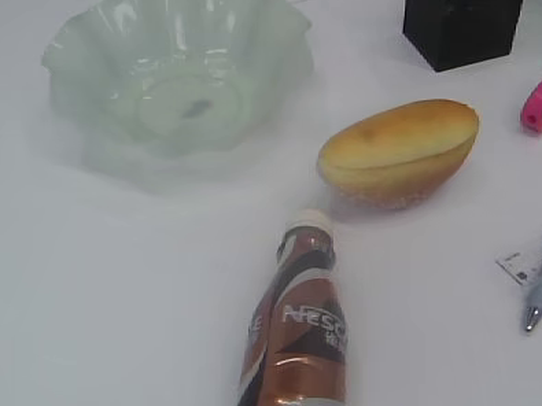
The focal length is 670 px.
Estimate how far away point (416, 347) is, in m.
0.41
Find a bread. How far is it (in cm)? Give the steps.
Location: (397, 154)
Endpoints: (330, 184), (478, 125)
Span in pixels = √((478 − 330)² + (184 − 125)²) = 159 px
Actual span ≈ 10.7 cm
Distance from the camera = focal length × actual span / span in pixels = 670 × 10.7 / 159 = 45.1 cm
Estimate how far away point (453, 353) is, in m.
0.41
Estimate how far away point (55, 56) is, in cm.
54.1
